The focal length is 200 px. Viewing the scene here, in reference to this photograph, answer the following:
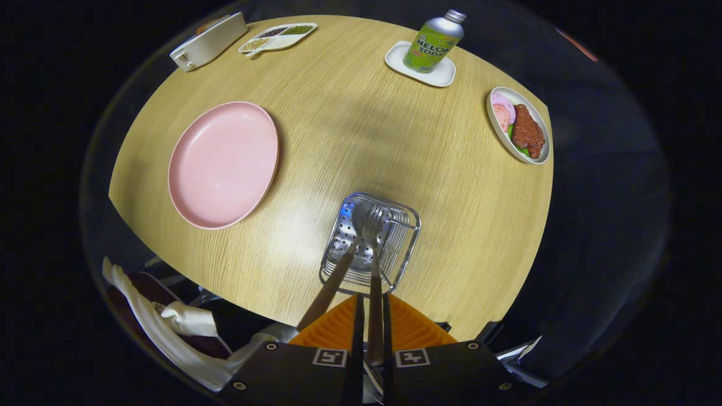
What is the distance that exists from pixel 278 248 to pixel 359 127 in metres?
0.224

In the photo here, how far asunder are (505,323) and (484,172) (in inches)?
14.97

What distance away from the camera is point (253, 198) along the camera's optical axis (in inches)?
9.55

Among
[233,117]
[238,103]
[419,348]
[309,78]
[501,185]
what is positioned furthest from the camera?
[501,185]

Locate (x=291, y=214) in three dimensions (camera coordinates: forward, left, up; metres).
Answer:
(0.258, 0.092, -0.016)

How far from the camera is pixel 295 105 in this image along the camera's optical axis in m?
0.265

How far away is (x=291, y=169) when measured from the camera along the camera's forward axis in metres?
0.262

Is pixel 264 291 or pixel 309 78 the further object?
pixel 309 78

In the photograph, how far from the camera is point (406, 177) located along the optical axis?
0.276 metres

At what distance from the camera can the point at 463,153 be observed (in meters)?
0.286

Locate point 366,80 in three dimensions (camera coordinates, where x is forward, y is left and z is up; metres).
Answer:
(0.277, -0.005, 0.235)

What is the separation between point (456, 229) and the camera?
0.278 m

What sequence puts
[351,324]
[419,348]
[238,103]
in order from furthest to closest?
[238,103] > [351,324] > [419,348]

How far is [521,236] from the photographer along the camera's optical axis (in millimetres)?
292

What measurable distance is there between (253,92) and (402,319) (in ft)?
1.298

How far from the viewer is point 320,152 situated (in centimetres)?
26.7

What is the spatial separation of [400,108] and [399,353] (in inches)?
13.05

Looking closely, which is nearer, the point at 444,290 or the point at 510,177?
the point at 444,290

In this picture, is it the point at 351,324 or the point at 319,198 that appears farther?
the point at 319,198

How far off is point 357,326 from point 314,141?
258 mm

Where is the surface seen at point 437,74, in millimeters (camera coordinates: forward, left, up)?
(284, -136, 281)

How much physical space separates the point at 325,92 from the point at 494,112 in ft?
0.978

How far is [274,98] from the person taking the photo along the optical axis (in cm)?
26.1
